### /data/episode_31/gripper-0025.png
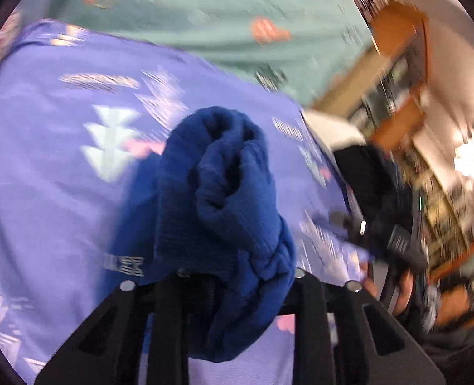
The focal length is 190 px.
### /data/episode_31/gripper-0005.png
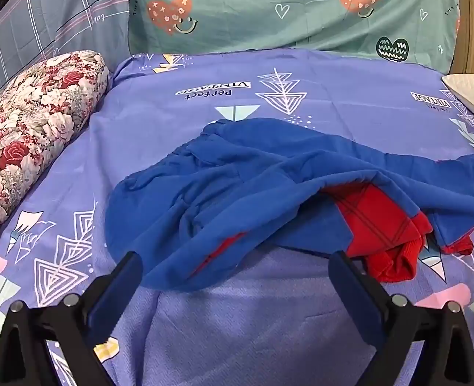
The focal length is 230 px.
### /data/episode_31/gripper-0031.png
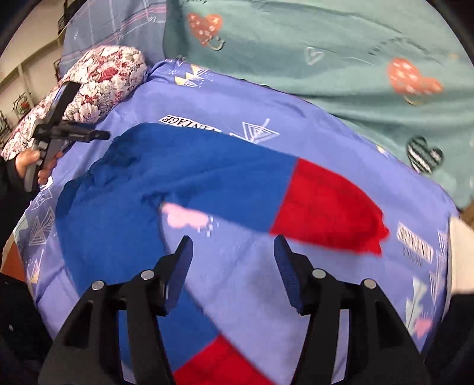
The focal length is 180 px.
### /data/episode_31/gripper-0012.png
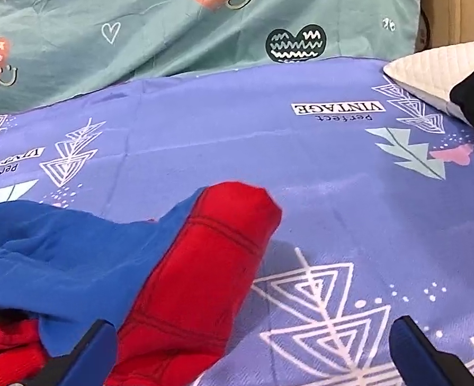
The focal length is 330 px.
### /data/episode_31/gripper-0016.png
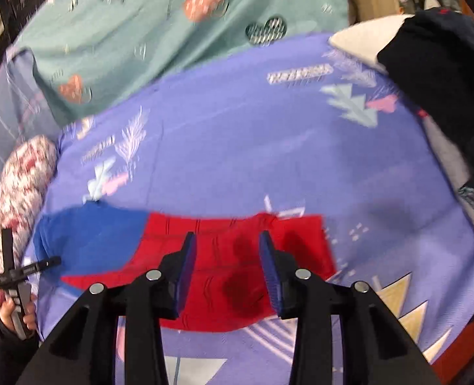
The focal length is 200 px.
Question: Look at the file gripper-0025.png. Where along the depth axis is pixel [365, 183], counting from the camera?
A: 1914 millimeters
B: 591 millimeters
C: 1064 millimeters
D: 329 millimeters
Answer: B

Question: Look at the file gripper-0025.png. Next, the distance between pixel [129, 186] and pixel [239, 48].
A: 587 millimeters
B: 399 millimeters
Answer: A

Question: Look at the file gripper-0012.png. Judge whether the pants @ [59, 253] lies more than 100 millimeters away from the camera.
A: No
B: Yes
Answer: B

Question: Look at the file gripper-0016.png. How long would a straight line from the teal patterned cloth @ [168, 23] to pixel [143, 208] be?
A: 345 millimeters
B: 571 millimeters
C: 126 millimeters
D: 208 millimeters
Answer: B

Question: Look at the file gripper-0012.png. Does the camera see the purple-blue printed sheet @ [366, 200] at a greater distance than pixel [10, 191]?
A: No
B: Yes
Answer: A

